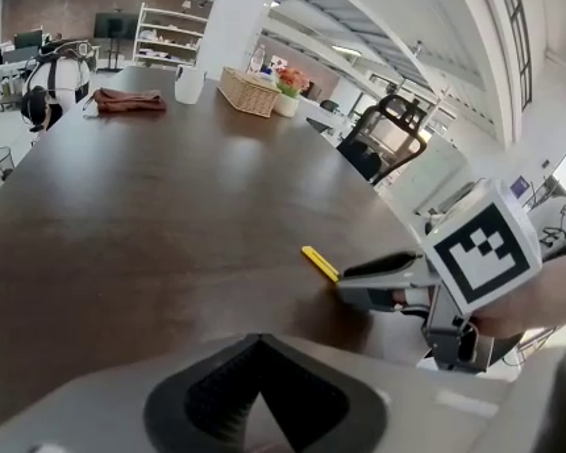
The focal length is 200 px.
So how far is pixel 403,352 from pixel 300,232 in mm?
223 millimetres

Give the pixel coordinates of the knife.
320,260

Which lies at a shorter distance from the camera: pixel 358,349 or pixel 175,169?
pixel 358,349

